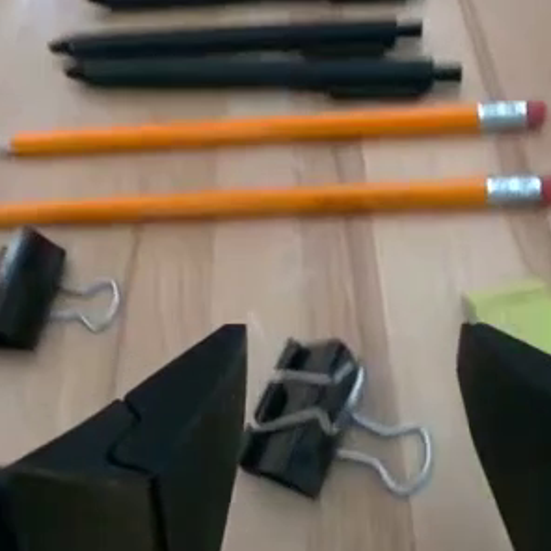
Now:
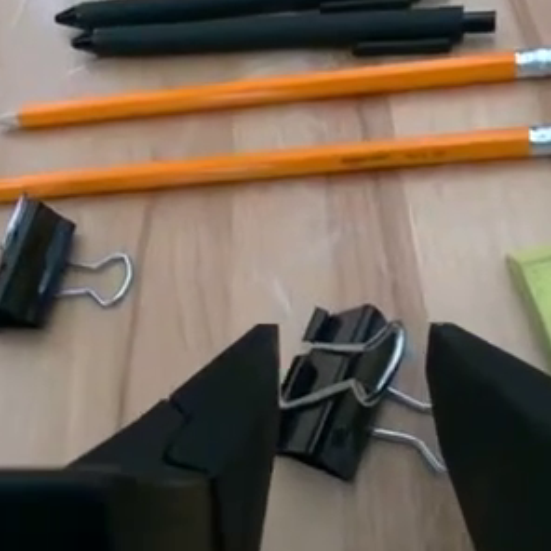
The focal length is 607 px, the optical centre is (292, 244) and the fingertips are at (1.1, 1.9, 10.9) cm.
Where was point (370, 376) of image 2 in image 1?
[334, 406]
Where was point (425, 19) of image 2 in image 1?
[397, 68]
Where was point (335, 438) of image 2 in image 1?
[302, 459]
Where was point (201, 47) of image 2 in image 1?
[189, 83]
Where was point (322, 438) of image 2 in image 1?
[291, 459]
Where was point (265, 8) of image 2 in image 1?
[249, 48]
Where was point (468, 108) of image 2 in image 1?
[433, 155]
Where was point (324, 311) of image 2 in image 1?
[296, 342]
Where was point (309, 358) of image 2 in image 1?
[282, 386]
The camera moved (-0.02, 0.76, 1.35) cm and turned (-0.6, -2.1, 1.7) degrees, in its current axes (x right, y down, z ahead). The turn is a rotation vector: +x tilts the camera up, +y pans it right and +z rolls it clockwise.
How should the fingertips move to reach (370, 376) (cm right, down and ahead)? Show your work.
Match in image 1: (334, 406)
Lens distortion: small
Without the rotation = (334, 406) rotated by (0.6, 2.1, -1.7) degrees = (361, 398)
Parallax in y = 398 - 376 = 22 px
Pixels from centre = 398 - 244 = 154 px
Depth = (focal length * move down - pixels from centre * move ahead) / parallax = (607 * 0.76 - 154 * 1.35) / 22 = (461.32 - 207.9) / 22 = 253.42 / 22 = 11.5 cm
Right of the camera = (x - centre x) * depth / focal length = (370 - 292) * 11.5 / 607 = 1.5 cm
Down from the camera = (y - centre y) * depth / focal length = (376 - 244) * 11.5 / 607 = 2.5 cm
From the fingertips = (right, down, depth) - fingertips = (1.5, 2.5, 11.5) - (1.1, 1.9, 10.9) = (0.4, 0.6, 0.6) cm
Between the fingers? yes
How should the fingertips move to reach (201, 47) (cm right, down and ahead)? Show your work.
Match in image 1: (189, 83)
Lens distortion: small
Without the rotation = (189, 83) rotated by (0.6, 2.1, -1.7) degrees = (207, 80)
Parallax in y = 80 - 47 = 33 px
Pixels from centre = 80 - 244 = -164 px
Depth = (focal length * move down - pixels from centre * move ahead) / parallax = (607 * 0.76 - (-164) * 1.35) / 33 = (461.32 - (-221.4)) / 33 = 682.72 / 33 = 20.7 cm
Right of the camera = (x - centre x) * depth / focal length = (201 - 292) * 20.7 / 607 = -3.1 cm
Down from the camera = (y - centre y) * depth / focal length = (47 - 244) * 20.7 / 607 = -6.7 cm
From the fingertips = (right, down, depth) - fingertips = (-3.1, -6.7, 20.7) - (1.1, 1.9, 10.9) = (-4.2, -8.6, 9.8) cm
Between the fingers? no
